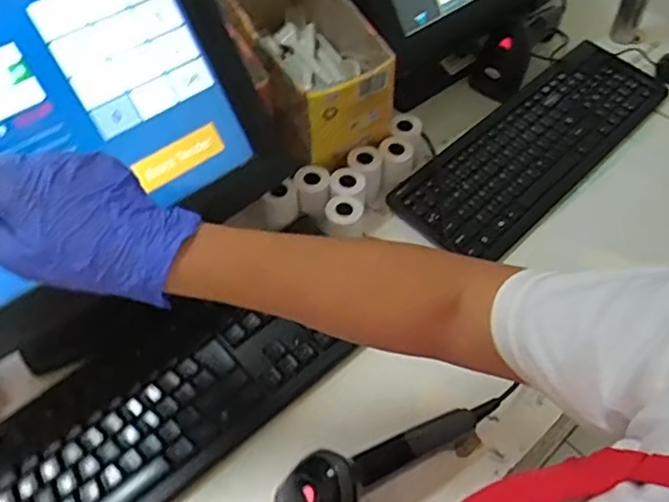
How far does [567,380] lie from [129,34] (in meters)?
0.414

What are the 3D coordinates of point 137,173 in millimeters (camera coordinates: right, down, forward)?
(-157, -62, 512)

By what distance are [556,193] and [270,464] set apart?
1.430 ft

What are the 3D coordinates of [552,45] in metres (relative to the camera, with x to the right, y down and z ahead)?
(0.317, -0.299, 0.889)

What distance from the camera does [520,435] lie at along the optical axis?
0.574 meters

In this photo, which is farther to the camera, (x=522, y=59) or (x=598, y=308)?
(x=522, y=59)

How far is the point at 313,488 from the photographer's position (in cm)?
48.1

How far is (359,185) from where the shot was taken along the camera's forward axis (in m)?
0.675

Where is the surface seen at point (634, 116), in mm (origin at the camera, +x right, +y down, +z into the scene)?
(390, -174, 790)

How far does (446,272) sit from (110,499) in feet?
1.121

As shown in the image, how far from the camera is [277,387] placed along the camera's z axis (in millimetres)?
581

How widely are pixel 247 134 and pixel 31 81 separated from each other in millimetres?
174

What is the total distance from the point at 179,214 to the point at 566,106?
1.910ft

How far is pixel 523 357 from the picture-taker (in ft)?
1.122

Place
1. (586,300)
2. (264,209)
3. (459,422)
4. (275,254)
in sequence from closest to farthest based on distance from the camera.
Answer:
(586,300)
(275,254)
(459,422)
(264,209)

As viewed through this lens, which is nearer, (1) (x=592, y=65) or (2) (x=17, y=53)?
(2) (x=17, y=53)

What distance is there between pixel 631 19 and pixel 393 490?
0.848 meters

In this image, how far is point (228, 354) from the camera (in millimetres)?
601

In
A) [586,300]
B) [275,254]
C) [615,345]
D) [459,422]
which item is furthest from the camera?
[459,422]

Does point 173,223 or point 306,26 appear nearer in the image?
point 173,223

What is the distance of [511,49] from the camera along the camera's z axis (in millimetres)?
799

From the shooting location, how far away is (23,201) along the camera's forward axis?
14.75 inches

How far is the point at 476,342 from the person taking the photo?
1.320 feet
